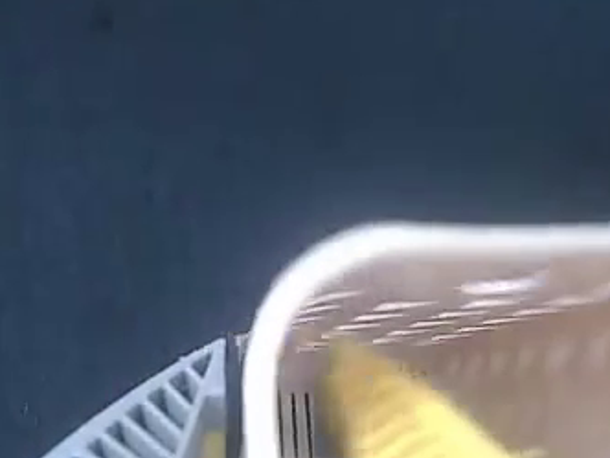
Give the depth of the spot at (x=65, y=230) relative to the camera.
approximately 29.1 centimetres
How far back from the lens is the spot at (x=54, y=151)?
approximately 30.2 centimetres
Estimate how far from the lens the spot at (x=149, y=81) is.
approximately 31.1 centimetres
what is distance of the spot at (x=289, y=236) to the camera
approximately 28.9 centimetres
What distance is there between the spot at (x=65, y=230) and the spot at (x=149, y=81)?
approximately 6.4 centimetres
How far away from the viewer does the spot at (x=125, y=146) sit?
approximately 30.3 centimetres
